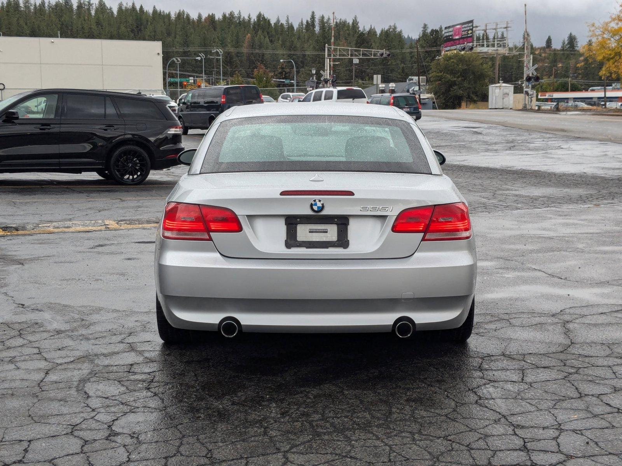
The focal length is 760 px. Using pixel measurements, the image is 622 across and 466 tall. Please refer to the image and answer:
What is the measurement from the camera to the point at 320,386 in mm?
4199

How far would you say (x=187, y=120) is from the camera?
108 feet

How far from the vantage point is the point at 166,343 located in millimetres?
4902

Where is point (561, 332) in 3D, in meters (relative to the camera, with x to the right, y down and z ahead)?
(1.72, 0.68, 5.21)

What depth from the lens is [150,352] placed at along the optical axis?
4.75 meters

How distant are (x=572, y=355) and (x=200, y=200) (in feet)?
8.12

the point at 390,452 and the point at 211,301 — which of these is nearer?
the point at 390,452

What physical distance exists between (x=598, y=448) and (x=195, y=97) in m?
30.9

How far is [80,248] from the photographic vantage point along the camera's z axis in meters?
8.34

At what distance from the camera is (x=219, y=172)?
4562 mm

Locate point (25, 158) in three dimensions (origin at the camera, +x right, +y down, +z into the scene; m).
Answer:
(-5.22, -1.37, 13.93)

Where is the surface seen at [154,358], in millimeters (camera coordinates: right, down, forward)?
(-951, 766, 4633)

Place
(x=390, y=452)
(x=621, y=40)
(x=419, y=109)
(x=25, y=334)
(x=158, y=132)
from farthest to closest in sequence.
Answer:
(x=621, y=40) > (x=419, y=109) > (x=158, y=132) > (x=25, y=334) > (x=390, y=452)

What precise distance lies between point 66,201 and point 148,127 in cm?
285

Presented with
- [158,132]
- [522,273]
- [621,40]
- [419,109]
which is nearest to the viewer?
[522,273]

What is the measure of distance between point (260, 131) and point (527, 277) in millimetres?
3205

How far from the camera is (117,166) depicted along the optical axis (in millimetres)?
14664

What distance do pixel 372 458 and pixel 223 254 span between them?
142 cm

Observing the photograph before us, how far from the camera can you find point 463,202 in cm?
444

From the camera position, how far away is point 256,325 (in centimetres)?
408

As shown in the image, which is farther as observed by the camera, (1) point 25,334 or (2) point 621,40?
(2) point 621,40

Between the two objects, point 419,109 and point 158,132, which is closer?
point 158,132

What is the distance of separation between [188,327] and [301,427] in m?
0.99
